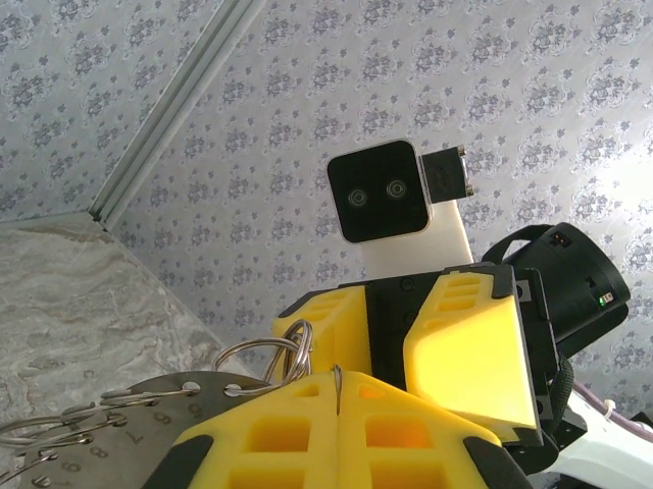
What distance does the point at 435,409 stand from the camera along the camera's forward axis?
0.072 meters

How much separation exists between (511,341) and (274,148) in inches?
26.70

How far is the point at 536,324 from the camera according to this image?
15.8cm

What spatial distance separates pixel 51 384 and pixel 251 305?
37.1 centimetres

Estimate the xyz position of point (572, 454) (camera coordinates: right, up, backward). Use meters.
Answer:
(0.180, -0.156, -0.295)

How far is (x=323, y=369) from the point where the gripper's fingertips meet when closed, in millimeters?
24

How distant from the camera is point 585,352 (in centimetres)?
67.6

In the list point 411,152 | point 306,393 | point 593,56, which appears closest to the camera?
point 306,393

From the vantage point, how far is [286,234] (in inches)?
29.96

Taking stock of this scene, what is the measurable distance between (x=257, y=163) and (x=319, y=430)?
0.716 meters

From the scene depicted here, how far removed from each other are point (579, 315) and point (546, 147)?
1.605 ft

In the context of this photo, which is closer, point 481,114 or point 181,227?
point 481,114

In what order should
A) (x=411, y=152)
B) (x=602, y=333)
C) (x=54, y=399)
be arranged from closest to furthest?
(x=411, y=152) → (x=602, y=333) → (x=54, y=399)

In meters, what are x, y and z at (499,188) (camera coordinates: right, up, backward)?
(0.276, 0.093, -0.657)

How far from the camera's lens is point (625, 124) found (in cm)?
59.5

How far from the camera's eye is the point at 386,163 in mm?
176

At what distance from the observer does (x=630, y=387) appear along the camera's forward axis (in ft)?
2.200

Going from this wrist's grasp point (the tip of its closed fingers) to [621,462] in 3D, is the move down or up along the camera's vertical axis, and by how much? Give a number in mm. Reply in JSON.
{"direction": "down", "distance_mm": 134}

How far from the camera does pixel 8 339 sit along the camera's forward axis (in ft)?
1.625

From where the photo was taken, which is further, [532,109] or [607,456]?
[532,109]

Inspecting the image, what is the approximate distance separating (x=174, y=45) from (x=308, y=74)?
0.736 ft

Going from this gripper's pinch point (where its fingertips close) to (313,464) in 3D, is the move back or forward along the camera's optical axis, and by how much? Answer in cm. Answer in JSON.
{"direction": "back", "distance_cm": 3.5}

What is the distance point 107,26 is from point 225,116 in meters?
0.242

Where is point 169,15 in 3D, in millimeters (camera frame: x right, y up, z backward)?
(-243, 346, -597)

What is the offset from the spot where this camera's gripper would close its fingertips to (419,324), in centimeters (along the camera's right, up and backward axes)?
(2.2, 1.4, -1.1)

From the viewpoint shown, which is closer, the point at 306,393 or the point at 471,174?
the point at 306,393

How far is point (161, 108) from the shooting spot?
0.733m
